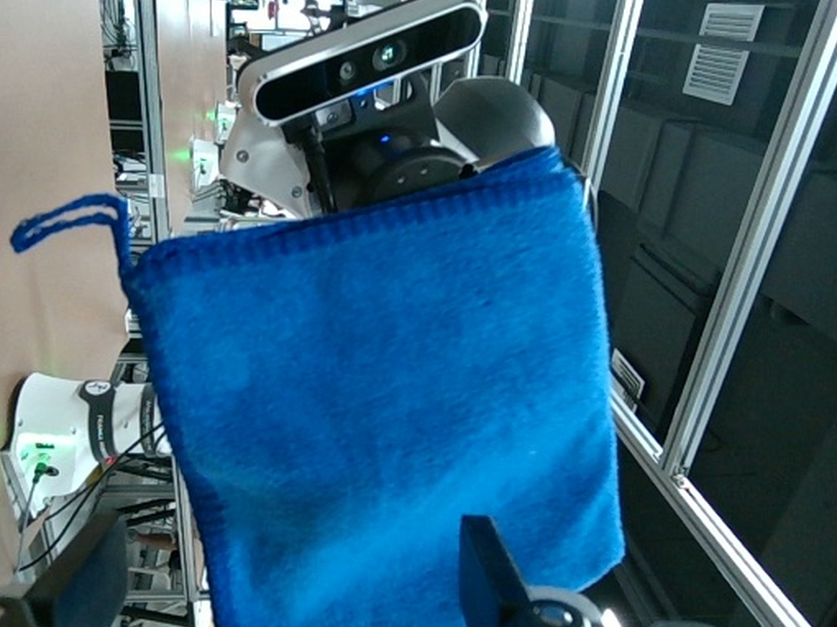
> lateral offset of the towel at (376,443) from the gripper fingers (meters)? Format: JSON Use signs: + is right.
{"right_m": 0.02}
